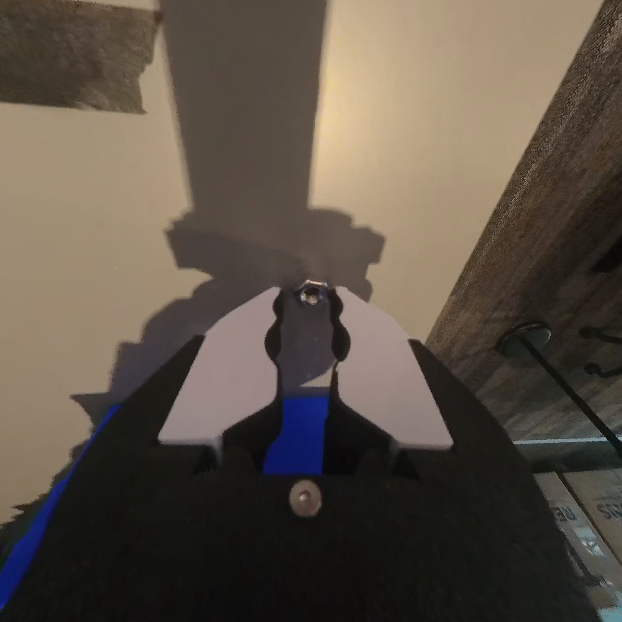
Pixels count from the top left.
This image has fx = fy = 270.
the table near (x=54, y=232) vs the spot at pixel (x=49, y=433), which is further away
Return JSON.
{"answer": "spot at pixel (x=49, y=433)"}
What distance is the spot at pixel (x=86, y=594) from the camera at? [cm] Return JSON.
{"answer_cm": 3.8}
Kindly provide the distance between the small silver nut near (x=311, y=295) and the table near (x=54, y=232). [cm] Return JSON.
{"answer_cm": 11.6}
How much distance separates the camera from the spot at pixel (x=572, y=102)? [cm] Return JSON.
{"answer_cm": 73.5}
